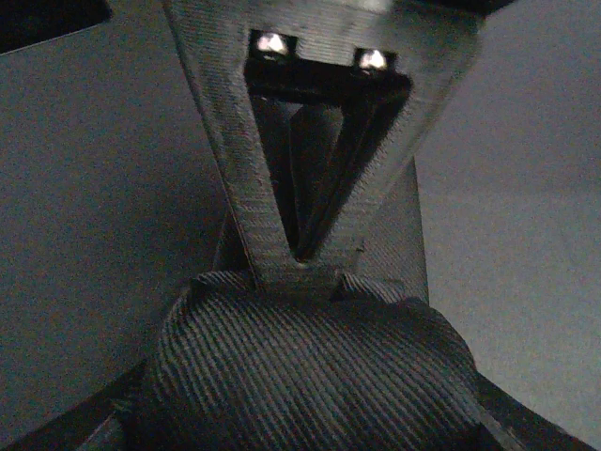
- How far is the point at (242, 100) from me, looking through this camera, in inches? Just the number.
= 2.5
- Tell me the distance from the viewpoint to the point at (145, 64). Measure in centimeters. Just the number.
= 17.2
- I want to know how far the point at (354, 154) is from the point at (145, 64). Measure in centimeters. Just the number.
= 13.7
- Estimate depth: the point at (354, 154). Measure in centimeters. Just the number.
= 8.4
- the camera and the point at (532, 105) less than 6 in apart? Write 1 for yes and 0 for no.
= 0
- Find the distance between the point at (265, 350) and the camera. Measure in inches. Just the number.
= 2.4
